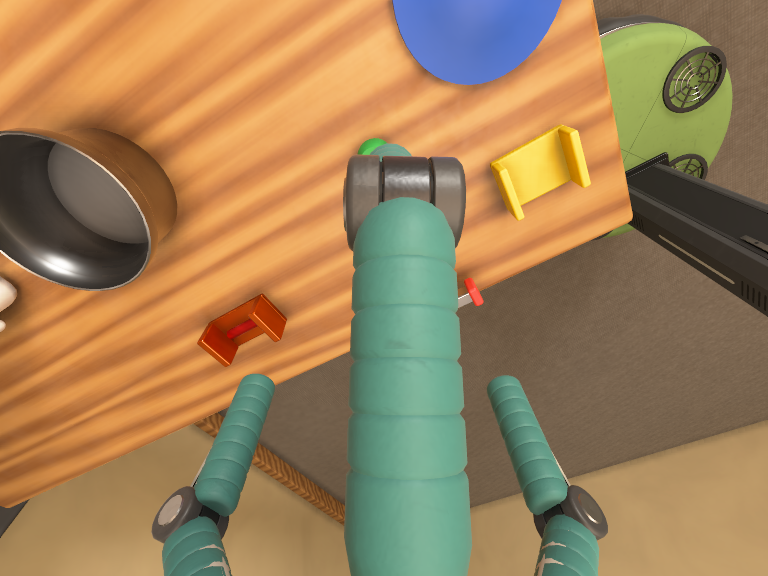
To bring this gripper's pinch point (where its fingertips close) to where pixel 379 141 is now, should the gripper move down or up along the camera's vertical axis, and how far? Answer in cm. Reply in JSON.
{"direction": "up", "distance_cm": 18.1}

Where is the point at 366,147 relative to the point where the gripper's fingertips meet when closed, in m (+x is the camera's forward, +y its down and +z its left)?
(0.267, -0.173, 0.020)

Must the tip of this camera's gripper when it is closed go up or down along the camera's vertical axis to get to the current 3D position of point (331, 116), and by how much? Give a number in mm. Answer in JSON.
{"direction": "up", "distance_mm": 209}

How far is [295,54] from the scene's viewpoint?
366 mm

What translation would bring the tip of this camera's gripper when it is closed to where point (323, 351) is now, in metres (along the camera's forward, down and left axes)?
(0.469, 0.093, 0.102)

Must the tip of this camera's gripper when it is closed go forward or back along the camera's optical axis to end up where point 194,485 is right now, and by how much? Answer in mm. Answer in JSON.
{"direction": "back", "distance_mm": 23}

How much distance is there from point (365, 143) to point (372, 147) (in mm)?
15

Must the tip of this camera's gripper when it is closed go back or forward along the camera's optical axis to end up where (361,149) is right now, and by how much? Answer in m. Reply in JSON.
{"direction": "forward", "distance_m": 0.271}

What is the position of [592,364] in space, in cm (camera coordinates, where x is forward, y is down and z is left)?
(171.2, 37.0, -101.0)

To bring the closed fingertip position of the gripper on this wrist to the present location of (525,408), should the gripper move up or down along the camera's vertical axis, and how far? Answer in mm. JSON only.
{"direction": "down", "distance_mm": 29}

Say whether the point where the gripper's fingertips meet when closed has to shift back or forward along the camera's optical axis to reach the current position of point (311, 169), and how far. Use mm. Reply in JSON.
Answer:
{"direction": "forward", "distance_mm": 301}

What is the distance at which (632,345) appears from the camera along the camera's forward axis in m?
1.650

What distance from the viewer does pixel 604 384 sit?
1797 millimetres

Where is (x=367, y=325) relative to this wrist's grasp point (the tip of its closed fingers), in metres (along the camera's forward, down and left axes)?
(-0.089, -0.011, 0.002)

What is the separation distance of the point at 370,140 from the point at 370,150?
1.8 centimetres

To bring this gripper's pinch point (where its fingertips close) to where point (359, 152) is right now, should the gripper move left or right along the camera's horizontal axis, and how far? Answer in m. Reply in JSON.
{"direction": "left", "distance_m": 0.028}

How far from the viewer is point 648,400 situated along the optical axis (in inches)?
74.05

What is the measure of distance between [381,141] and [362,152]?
0.086 feet

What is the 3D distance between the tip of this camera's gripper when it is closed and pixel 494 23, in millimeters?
363

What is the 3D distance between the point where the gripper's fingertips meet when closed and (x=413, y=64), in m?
0.352
